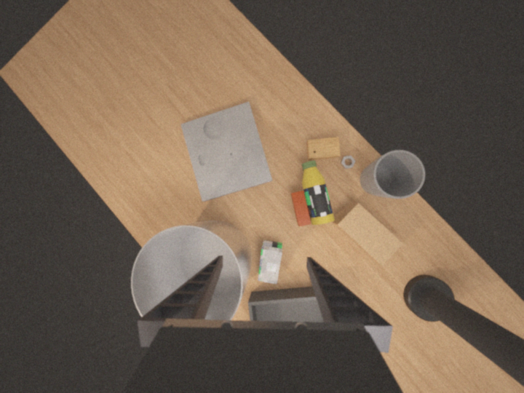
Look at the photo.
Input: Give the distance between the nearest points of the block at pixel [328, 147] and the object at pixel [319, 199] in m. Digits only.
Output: 0.007
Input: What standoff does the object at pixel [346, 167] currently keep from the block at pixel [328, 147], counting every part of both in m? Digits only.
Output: 0.009
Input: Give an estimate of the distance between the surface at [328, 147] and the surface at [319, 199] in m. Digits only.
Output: 0.117
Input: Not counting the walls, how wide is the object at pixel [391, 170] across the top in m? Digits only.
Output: 0.079
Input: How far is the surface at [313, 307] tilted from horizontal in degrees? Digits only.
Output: 0
